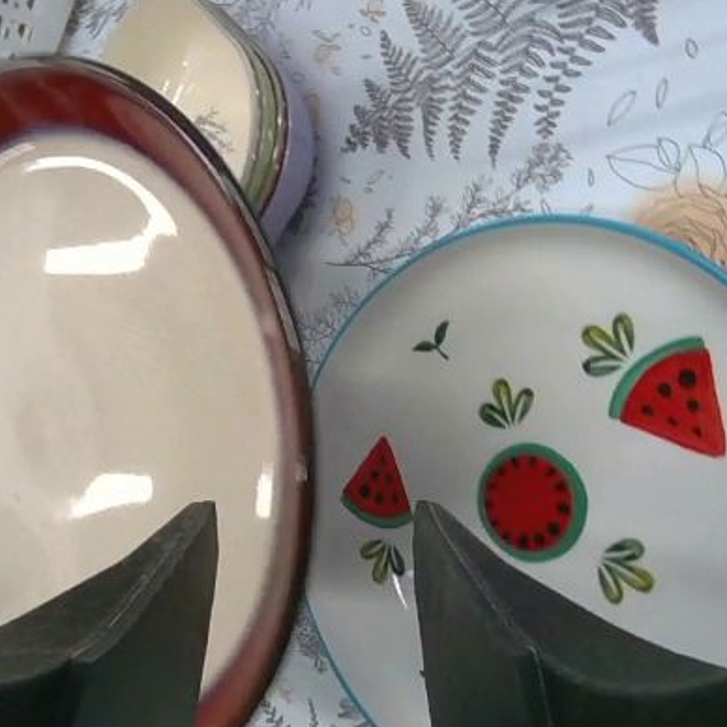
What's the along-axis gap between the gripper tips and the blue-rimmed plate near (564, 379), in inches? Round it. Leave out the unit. 4
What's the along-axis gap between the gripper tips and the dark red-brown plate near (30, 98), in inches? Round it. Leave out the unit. 4
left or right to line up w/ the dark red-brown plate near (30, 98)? left
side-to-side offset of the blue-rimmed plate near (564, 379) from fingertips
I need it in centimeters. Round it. right: 8
